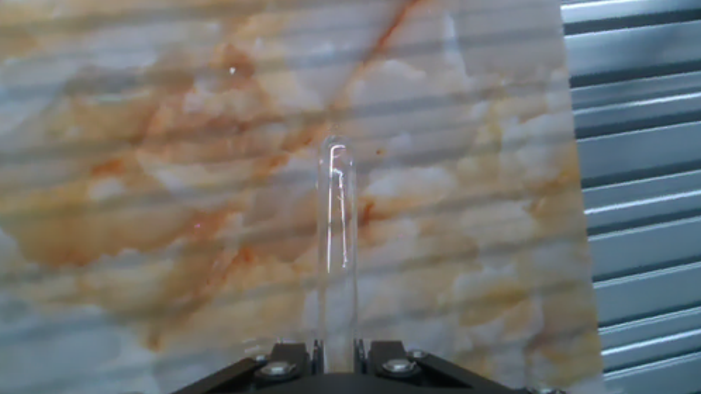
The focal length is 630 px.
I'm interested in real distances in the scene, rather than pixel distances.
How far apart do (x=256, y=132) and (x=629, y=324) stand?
0.344 meters

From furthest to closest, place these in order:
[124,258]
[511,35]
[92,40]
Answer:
[511,35]
[124,258]
[92,40]

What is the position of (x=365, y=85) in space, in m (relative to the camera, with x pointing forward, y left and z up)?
(0.453, -0.011, 0.080)

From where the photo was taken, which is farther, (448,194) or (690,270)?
(690,270)

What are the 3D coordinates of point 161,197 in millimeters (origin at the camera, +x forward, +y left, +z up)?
(436, 130, 0)

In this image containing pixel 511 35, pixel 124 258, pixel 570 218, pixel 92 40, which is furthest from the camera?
pixel 570 218

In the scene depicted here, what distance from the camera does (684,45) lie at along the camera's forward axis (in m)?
0.501

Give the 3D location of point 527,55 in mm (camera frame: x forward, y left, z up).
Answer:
(474, -132, 106)

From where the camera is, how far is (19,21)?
1.314ft

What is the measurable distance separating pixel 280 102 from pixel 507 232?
20.2 cm

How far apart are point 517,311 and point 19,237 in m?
0.366

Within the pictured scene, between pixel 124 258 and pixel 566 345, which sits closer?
pixel 124 258

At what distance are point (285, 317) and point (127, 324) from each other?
0.109m

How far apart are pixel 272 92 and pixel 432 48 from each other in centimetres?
12.1

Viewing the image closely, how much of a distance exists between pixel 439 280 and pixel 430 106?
0.438ft

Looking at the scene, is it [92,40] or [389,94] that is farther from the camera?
[389,94]

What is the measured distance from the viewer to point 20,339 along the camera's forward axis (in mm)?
433

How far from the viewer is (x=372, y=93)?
1.491 feet

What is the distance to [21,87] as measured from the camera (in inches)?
16.03

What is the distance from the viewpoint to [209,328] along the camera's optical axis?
0.458 meters

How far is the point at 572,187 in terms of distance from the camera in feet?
1.639

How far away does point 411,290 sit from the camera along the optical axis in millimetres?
485

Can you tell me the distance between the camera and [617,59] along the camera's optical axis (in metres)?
0.491
